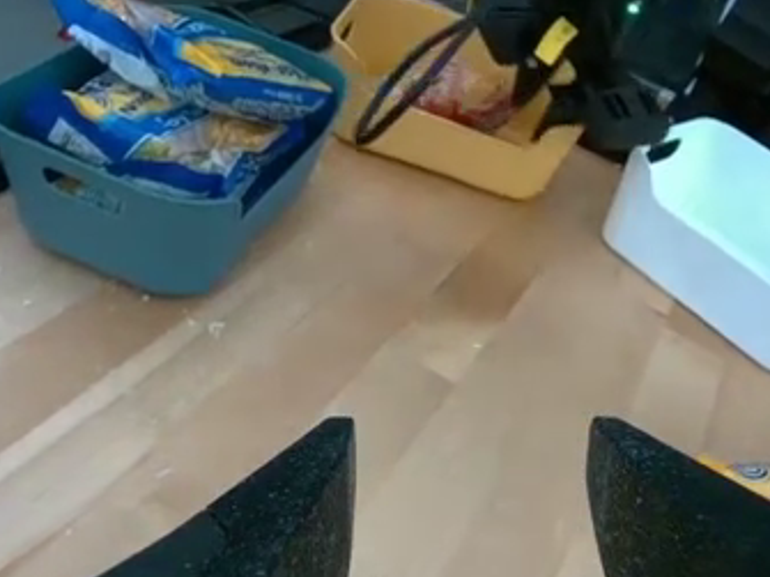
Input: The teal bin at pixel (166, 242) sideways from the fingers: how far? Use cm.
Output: left: 13.4 centimeters
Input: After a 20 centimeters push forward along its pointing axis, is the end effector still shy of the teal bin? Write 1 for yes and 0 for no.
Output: 1
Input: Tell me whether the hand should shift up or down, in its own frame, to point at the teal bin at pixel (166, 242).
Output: down
